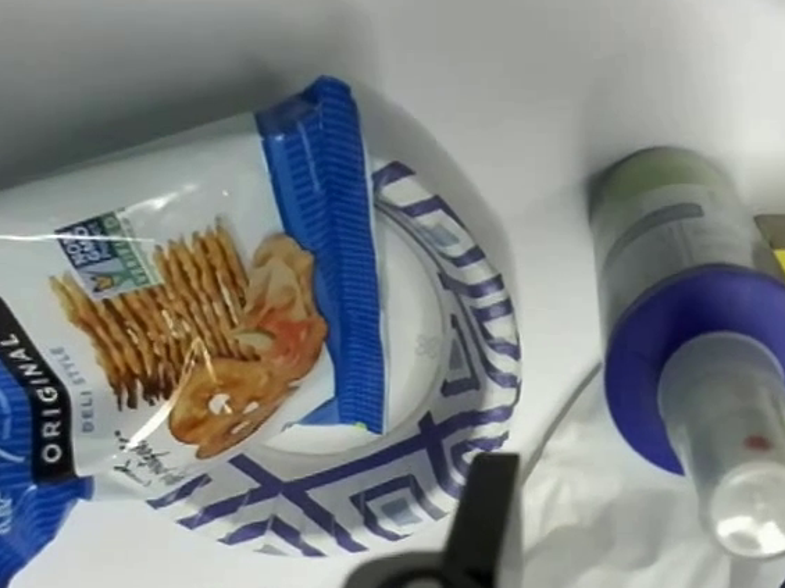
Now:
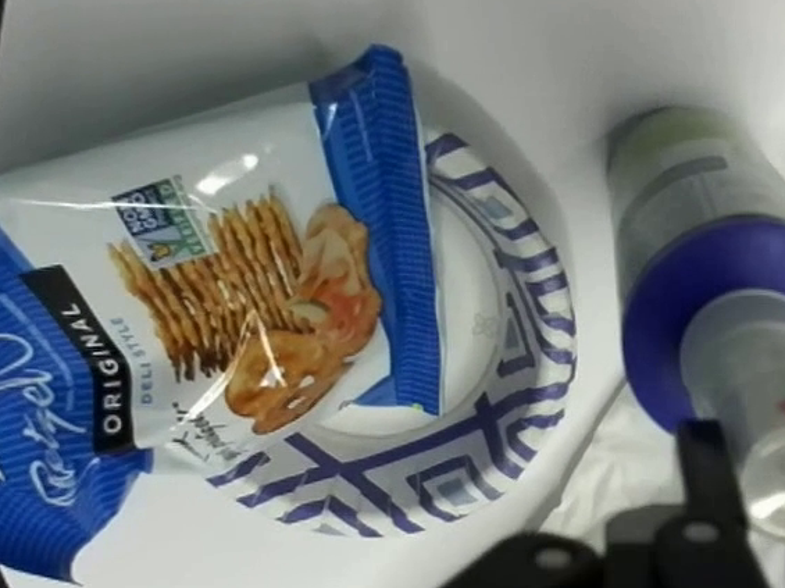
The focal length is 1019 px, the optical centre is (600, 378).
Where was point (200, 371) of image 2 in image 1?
[143, 399]
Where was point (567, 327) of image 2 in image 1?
[512, 352]
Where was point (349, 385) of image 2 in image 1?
[293, 408]
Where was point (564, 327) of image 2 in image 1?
[510, 352]
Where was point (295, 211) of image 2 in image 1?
[241, 242]
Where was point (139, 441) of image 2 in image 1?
[79, 469]
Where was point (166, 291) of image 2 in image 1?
[108, 320]
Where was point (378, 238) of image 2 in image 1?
[324, 265]
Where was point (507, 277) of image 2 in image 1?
[452, 299]
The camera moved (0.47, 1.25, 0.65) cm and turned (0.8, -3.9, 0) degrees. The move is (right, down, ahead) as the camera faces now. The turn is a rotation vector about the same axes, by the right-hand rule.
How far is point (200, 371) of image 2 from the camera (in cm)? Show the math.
Same point in image 1: (143, 399)
Lens distortion: small
With the camera's turn undone = (143, 399) rotated by (-0.8, 3.9, 0) degrees = (224, 412)
Parallax in y = 412 - 371 = 41 px
Pixels from centre = 412 - 378 = 34 px
Depth = (focal length × move down - pixels from centre × move ahead) / parallax = (1019 × 1.25 - 34 × 0.65) / 41 = (1273.75 - 22.1) / 41 = 1251.65 / 41 = 30.5 cm
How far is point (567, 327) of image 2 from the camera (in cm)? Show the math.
Same point in image 1: (512, 352)
Lens distortion: small
With the camera's turn undone = (512, 352) rotated by (-0.8, 3.9, 0) degrees = (582, 366)
Parallax in y = 366 - 327 = 39 px
Pixels from centre = 366 - 378 = -12 px
Depth = (focal length × move down - pixels from centre × move ahead) / parallax = (1019 × 1.25 - (-12) × 0.65) / 39 = (1273.75 - (-7.8)) / 39 = 1281.55 / 39 = 32.9 cm
